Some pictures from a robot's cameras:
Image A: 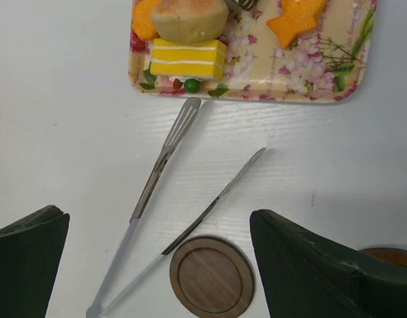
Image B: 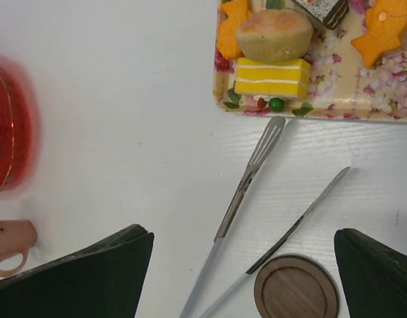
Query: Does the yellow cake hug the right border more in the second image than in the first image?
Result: yes
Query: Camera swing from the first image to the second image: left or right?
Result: left
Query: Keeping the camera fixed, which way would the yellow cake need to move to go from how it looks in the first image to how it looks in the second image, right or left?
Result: right
